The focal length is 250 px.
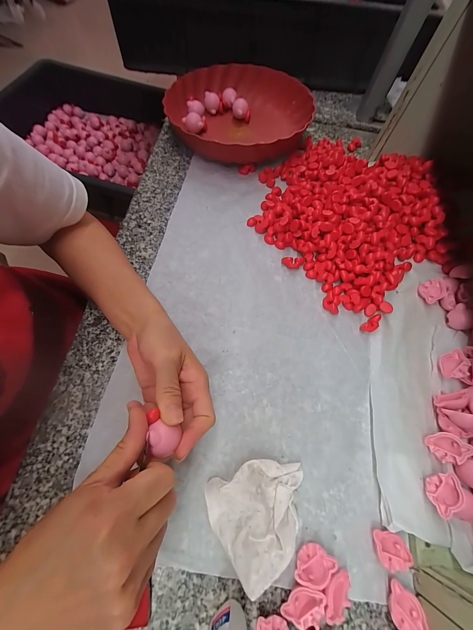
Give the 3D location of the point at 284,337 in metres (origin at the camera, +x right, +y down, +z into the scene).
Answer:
(0.059, 0.028, 0.317)

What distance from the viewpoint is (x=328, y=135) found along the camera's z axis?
0.50 metres

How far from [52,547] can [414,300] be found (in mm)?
420

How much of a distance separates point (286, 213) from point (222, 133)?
0.24 m

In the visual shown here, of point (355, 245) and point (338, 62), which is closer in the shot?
point (355, 245)

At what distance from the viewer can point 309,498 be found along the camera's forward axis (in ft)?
0.84

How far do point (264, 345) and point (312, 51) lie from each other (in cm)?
77.3

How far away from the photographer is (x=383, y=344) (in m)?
0.32

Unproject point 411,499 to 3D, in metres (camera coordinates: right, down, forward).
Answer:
(0.171, 0.179, 0.247)

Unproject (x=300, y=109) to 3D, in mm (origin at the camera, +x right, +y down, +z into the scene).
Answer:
(118, -379, 467)

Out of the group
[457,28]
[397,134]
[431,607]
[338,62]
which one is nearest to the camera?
[431,607]

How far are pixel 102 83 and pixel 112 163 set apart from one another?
11.74 inches

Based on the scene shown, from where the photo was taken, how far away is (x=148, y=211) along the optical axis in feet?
1.25

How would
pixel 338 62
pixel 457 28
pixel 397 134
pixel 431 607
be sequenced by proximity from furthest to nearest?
pixel 338 62 > pixel 397 134 > pixel 457 28 > pixel 431 607

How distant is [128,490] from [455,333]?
0.39 meters

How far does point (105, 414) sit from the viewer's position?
0.27m

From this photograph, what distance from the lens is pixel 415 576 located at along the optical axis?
0.23 metres

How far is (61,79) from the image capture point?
0.79 meters

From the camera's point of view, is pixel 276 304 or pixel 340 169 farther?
pixel 340 169

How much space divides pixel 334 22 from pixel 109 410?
0.80m

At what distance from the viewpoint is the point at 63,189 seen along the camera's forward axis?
25.7 centimetres

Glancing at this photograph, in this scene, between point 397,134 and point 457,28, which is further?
point 397,134

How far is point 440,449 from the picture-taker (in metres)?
0.26
